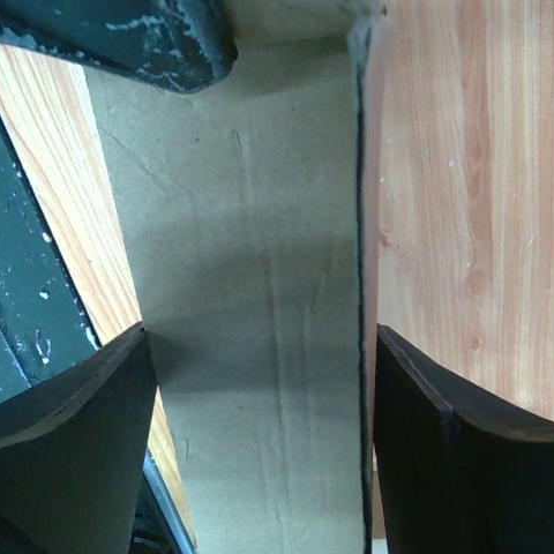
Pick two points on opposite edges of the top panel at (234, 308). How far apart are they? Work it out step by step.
Physical span ≈ 5.7 cm
Endpoints: (146, 329), (358, 281)
Apparent span = √((358 - 146)² + (329 - 281)²) = 217 px
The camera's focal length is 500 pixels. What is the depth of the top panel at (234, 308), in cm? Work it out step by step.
Depth = focal length · physical span / apparent span = 500 · 5.7 / 217 = 13.1 cm
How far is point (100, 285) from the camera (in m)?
0.335
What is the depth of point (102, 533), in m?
0.094
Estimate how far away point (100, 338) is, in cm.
35.5
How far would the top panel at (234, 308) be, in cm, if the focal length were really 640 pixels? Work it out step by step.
Depth = focal length · physical span / apparent span = 640 · 5.7 / 217 = 16.8 cm
